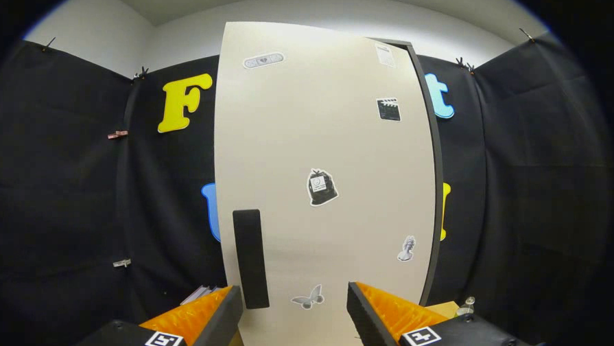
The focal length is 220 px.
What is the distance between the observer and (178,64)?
0.873 metres

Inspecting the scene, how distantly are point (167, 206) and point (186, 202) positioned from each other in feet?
0.312

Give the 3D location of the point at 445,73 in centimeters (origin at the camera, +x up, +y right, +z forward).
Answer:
(62.4, 74.0, 91.9)

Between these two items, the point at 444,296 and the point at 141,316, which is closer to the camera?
the point at 141,316

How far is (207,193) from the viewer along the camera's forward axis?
2.755ft

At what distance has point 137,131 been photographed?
85.0 cm

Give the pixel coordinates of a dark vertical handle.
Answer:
[250, 258]

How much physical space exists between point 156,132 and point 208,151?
31.5cm

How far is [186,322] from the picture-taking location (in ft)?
0.264

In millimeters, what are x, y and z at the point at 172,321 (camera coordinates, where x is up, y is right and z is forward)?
(-89, -71, 77)

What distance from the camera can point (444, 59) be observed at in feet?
3.077

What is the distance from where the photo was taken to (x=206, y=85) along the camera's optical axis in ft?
2.801

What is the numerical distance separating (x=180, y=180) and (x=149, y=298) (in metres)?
0.721

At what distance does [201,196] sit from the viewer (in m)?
0.846

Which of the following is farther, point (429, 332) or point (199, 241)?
point (199, 241)

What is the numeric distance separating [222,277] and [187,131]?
73.7 centimetres

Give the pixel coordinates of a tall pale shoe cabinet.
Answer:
[329,211]

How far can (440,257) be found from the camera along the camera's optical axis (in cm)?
88.2

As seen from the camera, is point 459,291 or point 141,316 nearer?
point 141,316
